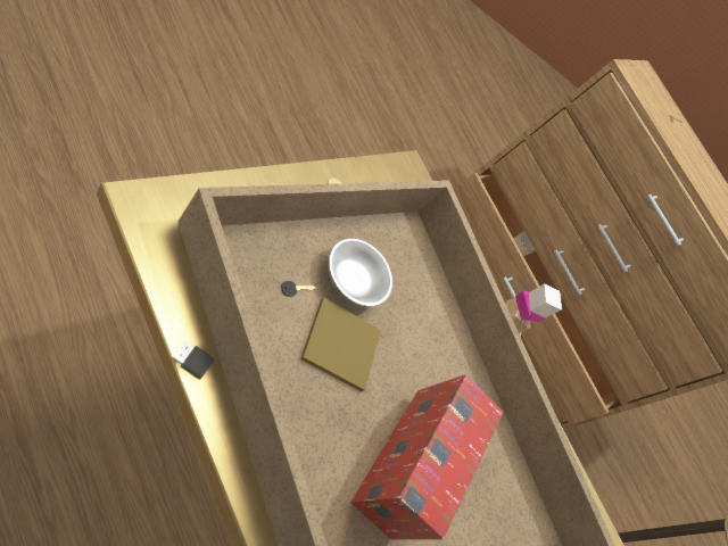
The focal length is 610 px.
the box located at (x=429, y=461) further from lens than the block located at (x=545, y=300)
Answer in JSON.
Answer: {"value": false}
How far would I have to move to get from the box located at (x=429, y=461) to the bowl located at (x=360, y=272) in a straight line, in centimeters? Answer in JSON.
Answer: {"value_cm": 28.7}
The block located at (x=545, y=300) from the spot at pixel (x=460, y=538), distance, in centimeters? Answer in JSON.
Answer: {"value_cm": 33.1}
